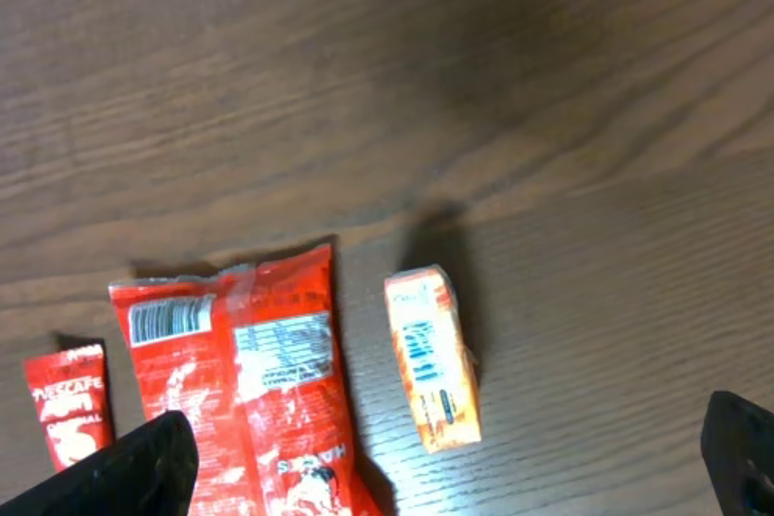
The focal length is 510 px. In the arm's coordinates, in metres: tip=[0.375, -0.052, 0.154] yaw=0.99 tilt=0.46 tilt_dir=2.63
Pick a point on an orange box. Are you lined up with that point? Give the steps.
Orange box: pixel (435, 379)
Going straight down, the gripper lands at: (447, 354)
Error right in the picture: about -0.005 m
Error up in the picture: about -0.011 m
Picture right, in the arm's axes = (cos(yaw), sin(yaw)) = (cos(0.99), sin(0.99)) = (0.549, 0.836)
Picture up, in the arm's axes = (-sin(yaw), cos(yaw)) = (-0.836, 0.549)
Move = error right * picture right + error up * picture up = -0.005 * (0.549, 0.836) + (-0.011) * (-0.836, 0.549) = (0.006, -0.010) m
New position = tip + move = (0.375, -0.052) + (0.006, -0.010) = (0.381, -0.062) m
Length of the move = sqrt(0.006^2 + (-0.010)^2) = 0.012 m
Lined up (within 0.02 m)? 0.012 < 0.02, so yes
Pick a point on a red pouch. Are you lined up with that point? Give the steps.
Red pouch: pixel (248, 396)
Going straight down, the gripper lands at: (447, 354)
Error right in the picture: about -0.093 m
Error up in the picture: about -0.025 m
Picture right, in the arm's axes = (cos(yaw), sin(yaw)) = (cos(0.99), sin(0.99)) = (0.549, 0.836)
Picture up, in the arm's axes = (-sin(yaw), cos(yaw)) = (-0.836, 0.549)
Move = error right * picture right + error up * picture up = -0.093 * (0.549, 0.836) + (-0.025) * (-0.836, 0.549) = (-0.030, -0.091) m
New position = tip + move = (0.375, -0.052) + (-0.030, -0.091) = (0.345, -0.143) m
Length of the move = sqrt((-0.030)^2 + (-0.091)^2) = 0.096 m
Lined up (within 0.02 m)? 0.096 >= 0.02, so no
